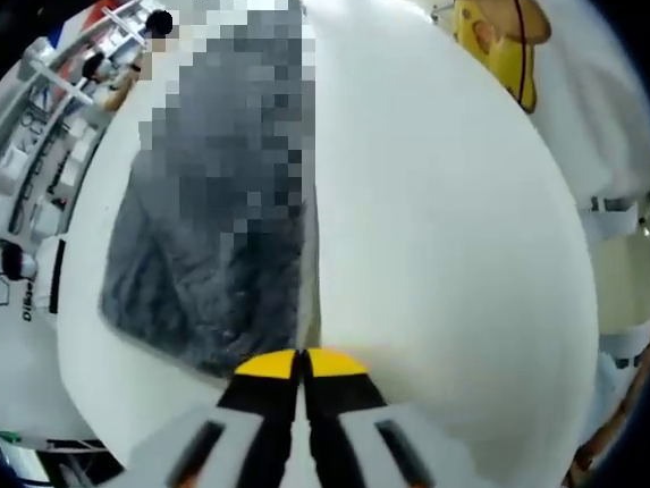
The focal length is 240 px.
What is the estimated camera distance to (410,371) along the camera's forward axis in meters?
0.108

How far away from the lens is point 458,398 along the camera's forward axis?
0.093 meters

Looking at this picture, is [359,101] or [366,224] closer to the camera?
[366,224]

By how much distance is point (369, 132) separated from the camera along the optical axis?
0.525 feet

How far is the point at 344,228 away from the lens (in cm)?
14.4

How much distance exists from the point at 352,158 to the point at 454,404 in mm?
167

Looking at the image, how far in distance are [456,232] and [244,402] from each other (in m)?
0.129

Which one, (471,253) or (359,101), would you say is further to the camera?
(359,101)

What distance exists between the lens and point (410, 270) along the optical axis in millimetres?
123

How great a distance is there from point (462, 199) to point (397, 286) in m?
0.064

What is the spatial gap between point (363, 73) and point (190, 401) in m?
0.327

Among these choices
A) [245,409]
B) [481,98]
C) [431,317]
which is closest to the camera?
[245,409]

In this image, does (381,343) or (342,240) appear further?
(342,240)

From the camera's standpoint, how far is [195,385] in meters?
0.145

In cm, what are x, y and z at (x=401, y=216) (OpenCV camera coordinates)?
(4.4, -1.6, 13.4)

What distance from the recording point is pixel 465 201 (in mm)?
122

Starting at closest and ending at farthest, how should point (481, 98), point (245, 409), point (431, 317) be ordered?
point (245, 409), point (431, 317), point (481, 98)

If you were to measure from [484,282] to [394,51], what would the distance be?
9.11 inches

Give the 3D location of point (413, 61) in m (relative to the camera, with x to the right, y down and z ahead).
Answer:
(0.089, -0.173, 0.169)

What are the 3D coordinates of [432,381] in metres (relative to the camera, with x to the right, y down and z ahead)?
(0.058, 0.072, 0.101)

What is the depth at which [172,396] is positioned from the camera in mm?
152

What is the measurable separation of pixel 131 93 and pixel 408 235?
5.104ft

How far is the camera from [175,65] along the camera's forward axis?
1.677ft
